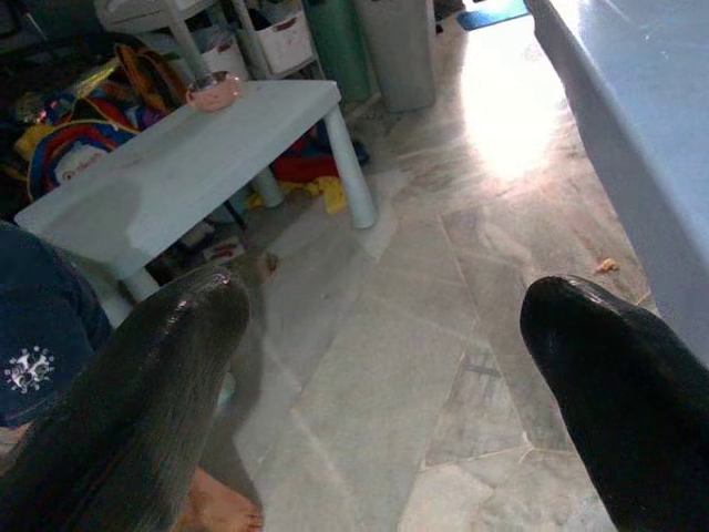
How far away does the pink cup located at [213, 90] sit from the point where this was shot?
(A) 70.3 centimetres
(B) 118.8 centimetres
(B)
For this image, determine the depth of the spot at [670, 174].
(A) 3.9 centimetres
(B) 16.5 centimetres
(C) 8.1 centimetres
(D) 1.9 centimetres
(B)
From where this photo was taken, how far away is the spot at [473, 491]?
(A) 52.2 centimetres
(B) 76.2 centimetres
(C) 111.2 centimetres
(B)
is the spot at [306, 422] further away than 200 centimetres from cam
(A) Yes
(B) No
(B)
